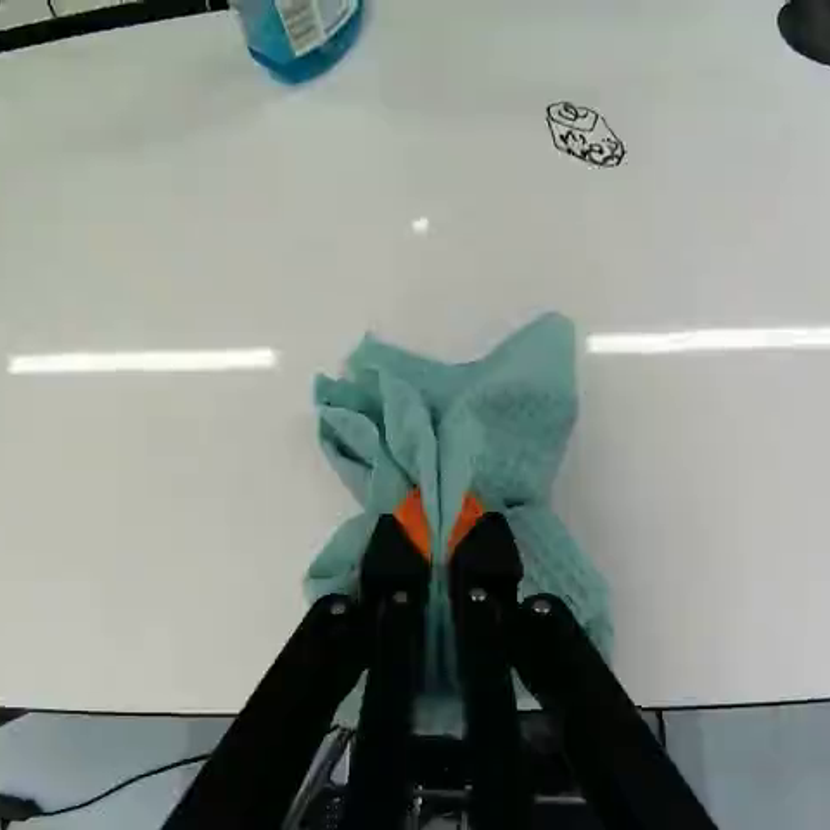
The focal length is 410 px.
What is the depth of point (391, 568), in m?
0.123
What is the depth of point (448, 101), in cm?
34.3
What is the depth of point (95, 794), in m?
0.914
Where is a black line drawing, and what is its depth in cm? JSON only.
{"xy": [583, 134], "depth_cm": 32.7}
